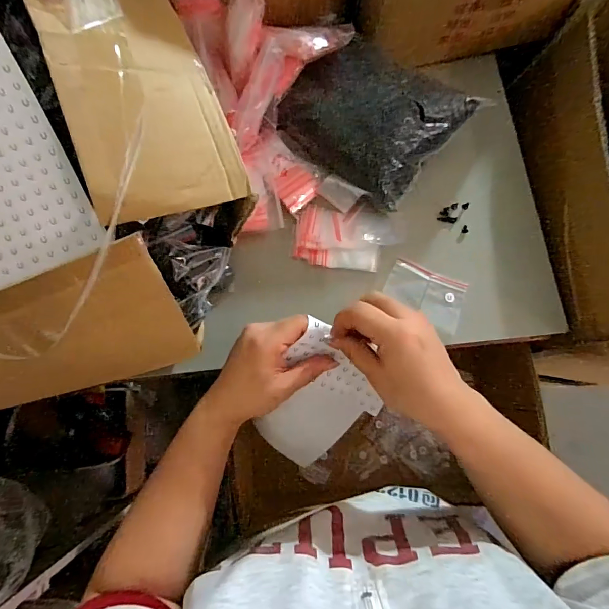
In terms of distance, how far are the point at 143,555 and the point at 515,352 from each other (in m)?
0.437

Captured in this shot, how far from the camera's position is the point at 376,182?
399mm

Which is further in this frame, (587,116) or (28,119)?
(587,116)

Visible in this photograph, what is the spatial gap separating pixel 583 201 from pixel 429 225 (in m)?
0.154

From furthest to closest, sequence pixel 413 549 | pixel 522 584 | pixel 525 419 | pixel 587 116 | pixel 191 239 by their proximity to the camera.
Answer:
pixel 525 419 > pixel 587 116 > pixel 191 239 > pixel 413 549 > pixel 522 584

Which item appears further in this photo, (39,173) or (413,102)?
(413,102)

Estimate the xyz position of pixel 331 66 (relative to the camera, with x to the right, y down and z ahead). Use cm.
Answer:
(2.7, -24.5, 38.5)

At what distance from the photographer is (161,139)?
0.289 meters

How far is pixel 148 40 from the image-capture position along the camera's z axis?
29.7 cm

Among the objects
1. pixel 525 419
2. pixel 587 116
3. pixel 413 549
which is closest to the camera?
pixel 413 549

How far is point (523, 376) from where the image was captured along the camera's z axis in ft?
1.493

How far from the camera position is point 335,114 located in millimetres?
393

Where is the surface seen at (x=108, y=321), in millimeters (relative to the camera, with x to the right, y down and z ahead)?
(-162, 14, 305)

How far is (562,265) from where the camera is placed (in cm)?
43.6

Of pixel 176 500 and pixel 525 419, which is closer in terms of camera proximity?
pixel 176 500

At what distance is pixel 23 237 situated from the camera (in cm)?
29.0

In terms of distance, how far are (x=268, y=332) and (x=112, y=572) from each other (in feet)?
0.804

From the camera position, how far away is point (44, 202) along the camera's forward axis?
289 mm

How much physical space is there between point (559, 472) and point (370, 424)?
240 mm

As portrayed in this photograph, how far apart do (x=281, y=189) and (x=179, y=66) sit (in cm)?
14.8

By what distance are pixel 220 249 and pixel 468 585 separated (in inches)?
13.14

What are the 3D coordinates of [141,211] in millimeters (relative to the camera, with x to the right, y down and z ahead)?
(-124, -71, 280)

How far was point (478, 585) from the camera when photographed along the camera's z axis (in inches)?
10.77
